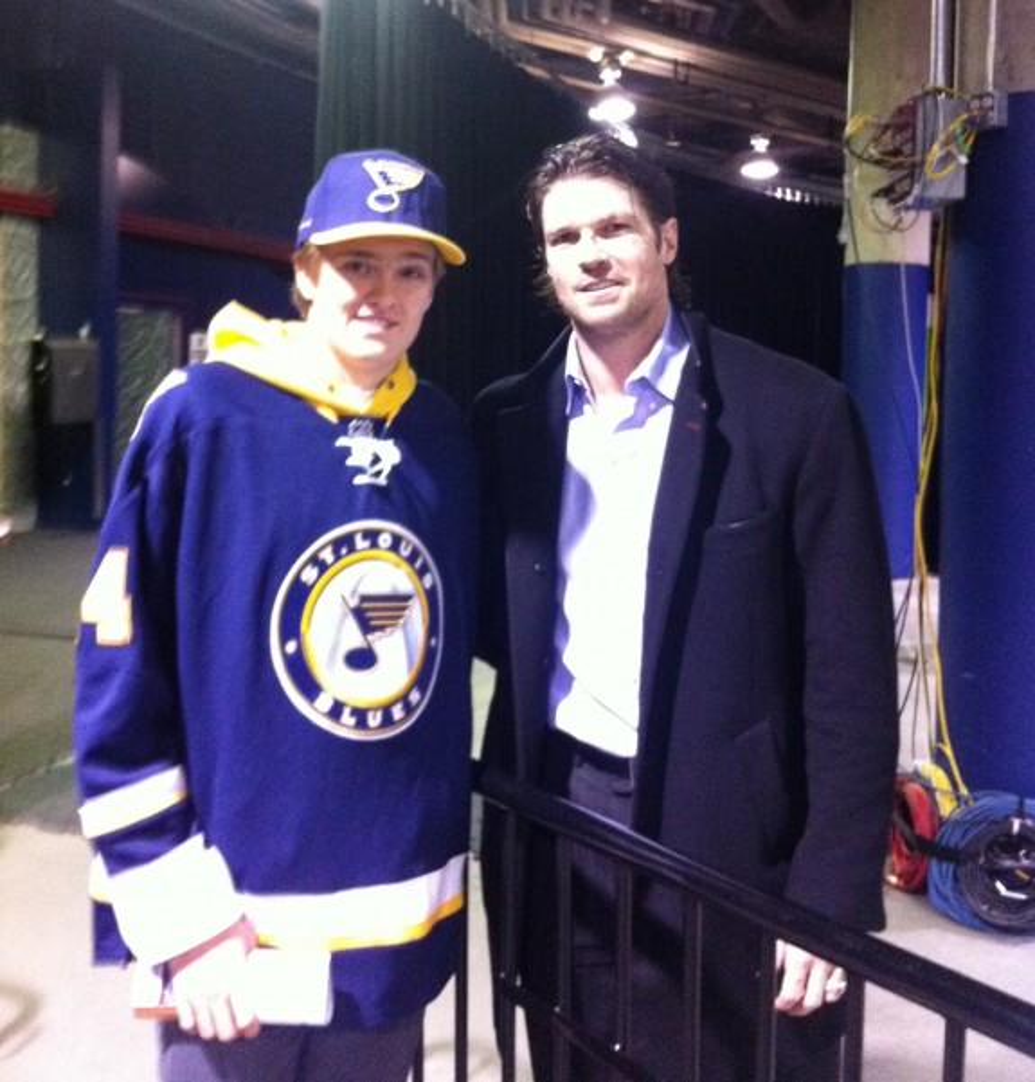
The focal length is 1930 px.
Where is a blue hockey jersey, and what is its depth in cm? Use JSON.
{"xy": [285, 674], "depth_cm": 247.6}
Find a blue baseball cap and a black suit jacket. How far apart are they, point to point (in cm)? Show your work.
Blue baseball cap: pixel (377, 202), depth ≈ 253.5 cm
Black suit jacket: pixel (722, 622), depth ≈ 265.0 cm
Offset across the image ≈ 72.7 cm
Depth offset = 265.0 − 253.5 = 11.5 cm
Distance = √(offset across the image² + depth offset²) = √(72.7² + 11.5²) = 73.6 cm
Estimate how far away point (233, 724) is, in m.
2.47
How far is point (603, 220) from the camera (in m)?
2.70
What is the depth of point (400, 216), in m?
2.54
